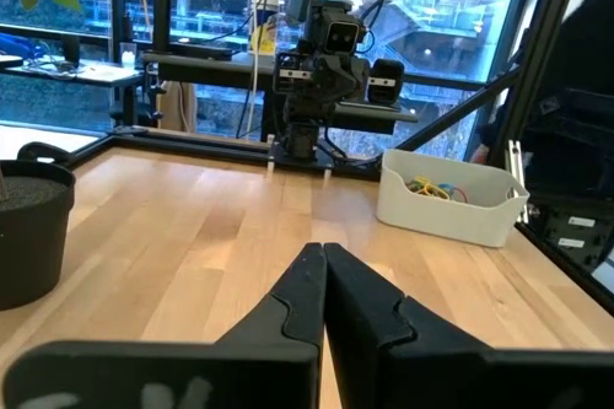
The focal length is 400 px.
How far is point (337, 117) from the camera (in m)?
1.11
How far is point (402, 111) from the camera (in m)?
1.11
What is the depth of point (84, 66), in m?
2.12
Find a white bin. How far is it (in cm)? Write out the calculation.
Pixel: (475, 222)
Edge pixels: (381, 185), (520, 212)
Size in the image = √((520 − 381)² + (212 − 185)²) = 142 px
Actual size ≈ 18.0 cm
Distance from the camera = focal length × actual size ÷ size in the image = 400 × 18.0 ÷ 142 = 50.7 cm
